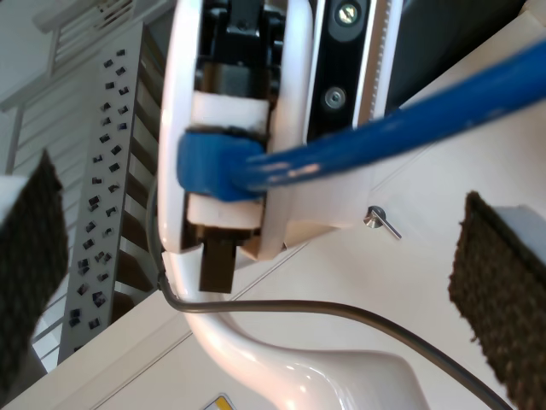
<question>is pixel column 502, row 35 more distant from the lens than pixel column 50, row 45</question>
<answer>No</answer>
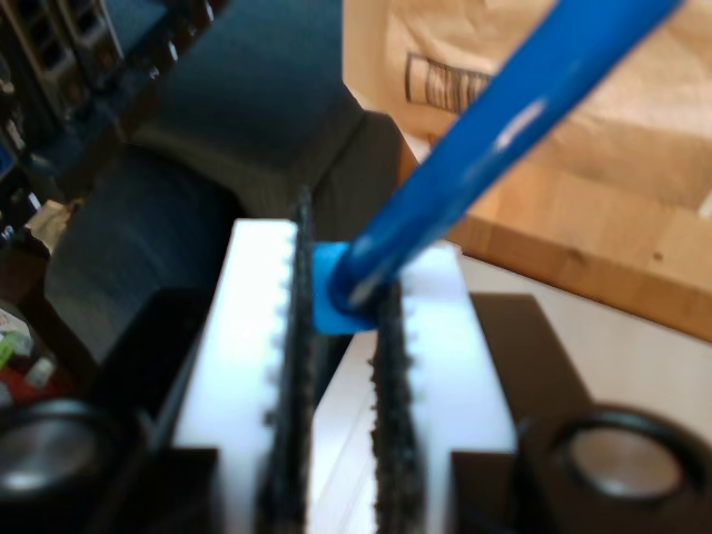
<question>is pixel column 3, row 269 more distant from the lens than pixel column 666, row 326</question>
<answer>Yes</answer>
